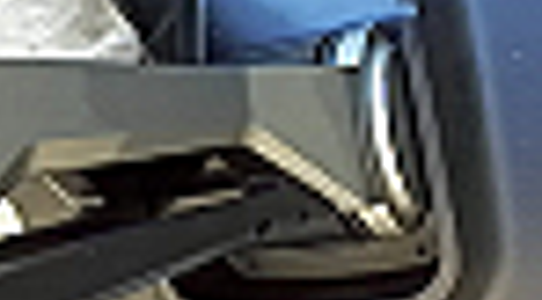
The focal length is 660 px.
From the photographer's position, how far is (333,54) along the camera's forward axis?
35.5cm

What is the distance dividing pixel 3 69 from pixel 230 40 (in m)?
0.33

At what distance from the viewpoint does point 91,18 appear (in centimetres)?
40.2

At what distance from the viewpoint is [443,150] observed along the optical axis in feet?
1.31

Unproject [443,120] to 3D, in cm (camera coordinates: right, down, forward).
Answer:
(10.7, -1.8, 40.2)

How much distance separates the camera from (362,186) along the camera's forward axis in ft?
1.08

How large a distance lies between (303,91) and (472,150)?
14.0cm

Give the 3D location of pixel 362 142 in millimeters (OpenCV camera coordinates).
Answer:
(46, -4, 330)

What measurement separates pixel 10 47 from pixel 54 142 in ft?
0.68

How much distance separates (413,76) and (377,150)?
0.08 meters

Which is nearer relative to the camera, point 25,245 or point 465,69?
point 25,245

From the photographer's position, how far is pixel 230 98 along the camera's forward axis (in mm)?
255

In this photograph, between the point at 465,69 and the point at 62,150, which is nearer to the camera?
the point at 62,150

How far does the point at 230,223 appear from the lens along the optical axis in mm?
265

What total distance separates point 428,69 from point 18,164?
285mm

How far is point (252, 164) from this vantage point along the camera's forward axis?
29.1 centimetres

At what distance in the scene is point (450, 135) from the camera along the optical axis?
397 mm

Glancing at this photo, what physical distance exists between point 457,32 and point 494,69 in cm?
3.4

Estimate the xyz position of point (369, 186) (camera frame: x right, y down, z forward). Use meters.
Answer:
(0.050, 0.018, 0.335)

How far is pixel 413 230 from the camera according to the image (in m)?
0.39
